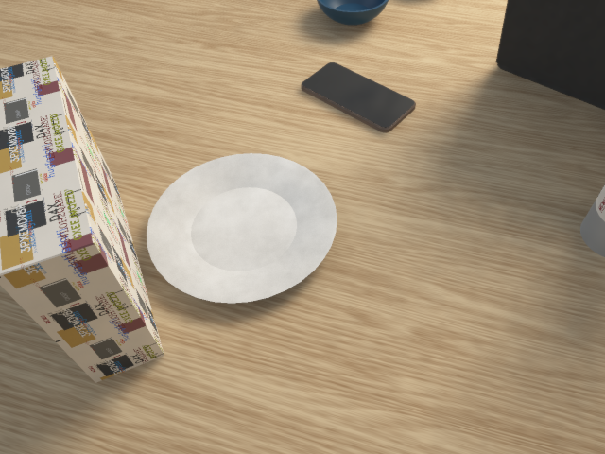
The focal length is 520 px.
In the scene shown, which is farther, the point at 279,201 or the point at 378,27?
the point at 378,27

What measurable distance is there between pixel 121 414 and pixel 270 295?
156 millimetres

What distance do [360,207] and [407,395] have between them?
0.20m

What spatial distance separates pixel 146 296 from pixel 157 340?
5.1cm

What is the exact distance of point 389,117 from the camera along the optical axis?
62.6 centimetres

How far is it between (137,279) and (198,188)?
13.7 cm

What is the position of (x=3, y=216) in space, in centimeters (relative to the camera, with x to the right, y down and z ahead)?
(-19.3, -0.7, 34.6)

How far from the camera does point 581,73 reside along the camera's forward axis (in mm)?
609

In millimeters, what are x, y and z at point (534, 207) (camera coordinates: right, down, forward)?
(246, -21, 541)

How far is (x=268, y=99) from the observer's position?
67.0 centimetres

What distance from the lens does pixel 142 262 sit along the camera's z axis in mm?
523

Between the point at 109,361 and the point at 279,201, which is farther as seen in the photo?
the point at 279,201

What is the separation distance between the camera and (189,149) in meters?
0.62

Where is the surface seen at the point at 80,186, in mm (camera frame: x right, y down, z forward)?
(-150, -27, 359)

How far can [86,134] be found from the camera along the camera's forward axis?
48.3 cm

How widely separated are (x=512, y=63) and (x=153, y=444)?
23.76 inches

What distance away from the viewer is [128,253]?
0.47m

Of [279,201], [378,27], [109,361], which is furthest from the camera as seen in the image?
[378,27]

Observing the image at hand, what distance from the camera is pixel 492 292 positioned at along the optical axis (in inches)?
18.94

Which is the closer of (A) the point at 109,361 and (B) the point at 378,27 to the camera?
(A) the point at 109,361

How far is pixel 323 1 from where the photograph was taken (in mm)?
778

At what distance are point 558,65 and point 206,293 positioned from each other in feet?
1.63

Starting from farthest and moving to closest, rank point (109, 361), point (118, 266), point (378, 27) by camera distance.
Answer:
1. point (378, 27)
2. point (109, 361)
3. point (118, 266)
